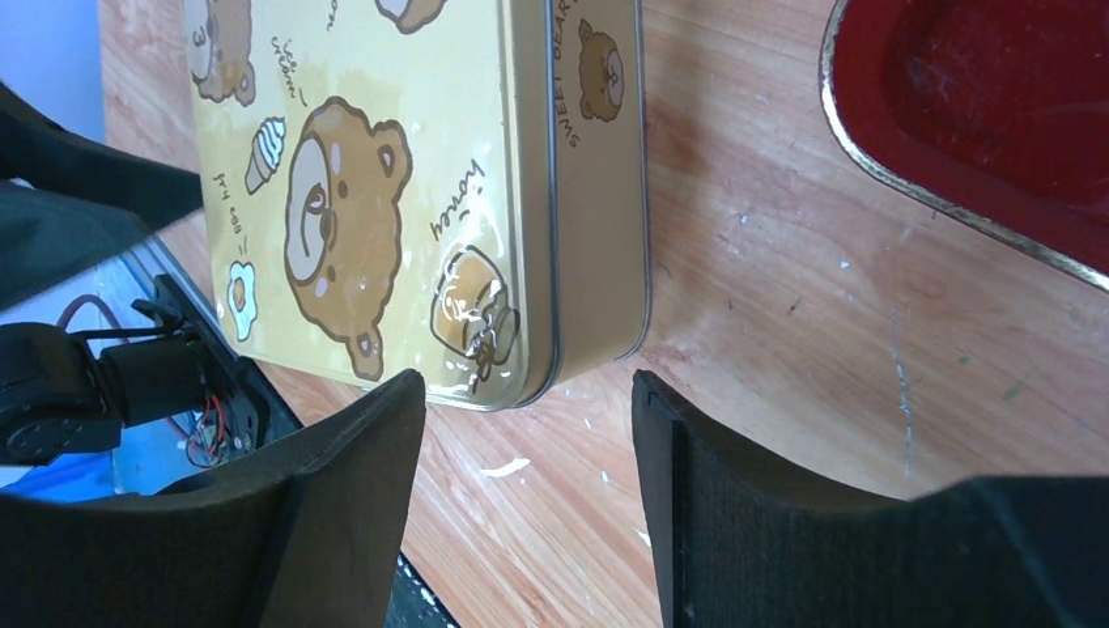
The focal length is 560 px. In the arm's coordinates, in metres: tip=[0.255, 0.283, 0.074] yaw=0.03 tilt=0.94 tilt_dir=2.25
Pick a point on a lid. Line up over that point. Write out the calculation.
Lid: pixel (356, 127)
Going straight down, the gripper lands at: (527, 385)
Offset right in the image ≈ -0.062 m
Offset up in the image ≈ 0.070 m
Image right, in the arm's axes = (cos(yaw), sin(yaw)) = (cos(0.03), sin(0.03)) = (1.000, 0.030)
Image up, in the arm's axes = (-sin(yaw), cos(yaw)) = (-0.030, 1.000)
Move = offset right · image right + offset up · image up = -0.062 · (1.000, 0.030) + 0.070 · (-0.030, 1.000) = (-0.064, 0.068) m
Target = tip + move = (0.255, 0.283) + (-0.064, 0.068) = (0.191, 0.351) m
Distance to move = √((-0.064)² + 0.068²) = 0.093 m
Lined up to begin with (within 0.02 m)? 0.093 ≥ 0.02, so no
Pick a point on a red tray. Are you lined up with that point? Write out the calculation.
Red tray: pixel (964, 81)
Going straight down, the gripper lands at: (527, 385)
Offset right in the image ≈ 0.084 m
Offset up in the image ≈ 0.074 m
Image right, in the arm's axes = (cos(yaw), sin(yaw)) = (cos(0.03), sin(0.03)) = (1.000, 0.030)
Image up, in the arm's axes = (-sin(yaw), cos(yaw)) = (-0.030, 1.000)
Move = offset right · image right + offset up · image up = 0.084 · (1.000, 0.030) + 0.074 · (-0.030, 1.000) = (0.082, 0.077) m
Target = tip + move = (0.255, 0.283) + (0.082, 0.077) = (0.337, 0.360) m
Distance to move = √(0.082² + 0.077²) = 0.112 m
Lined up (within 0.02 m)? 0.112 ≥ 0.02, so no
